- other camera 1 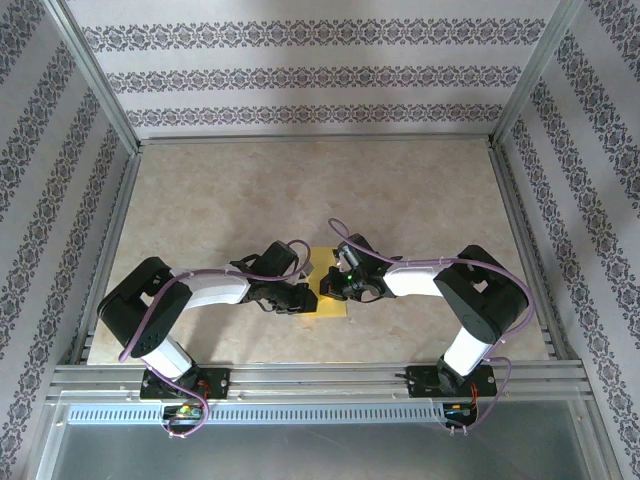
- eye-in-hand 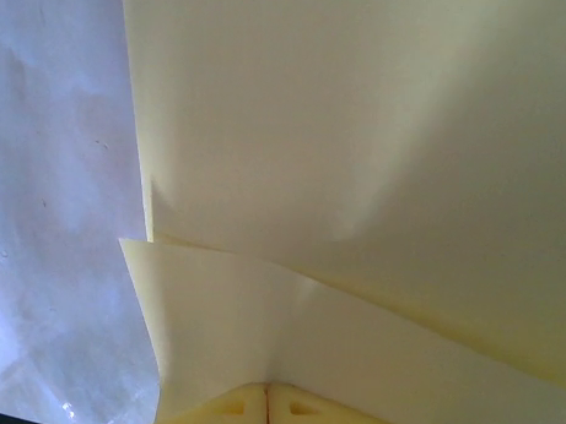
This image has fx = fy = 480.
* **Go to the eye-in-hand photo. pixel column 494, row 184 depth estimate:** 5.8 centimeters
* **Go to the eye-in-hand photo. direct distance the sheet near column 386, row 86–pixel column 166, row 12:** 4.5 centimeters
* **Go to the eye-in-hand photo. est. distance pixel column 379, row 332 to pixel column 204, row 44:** 5.4 centimeters
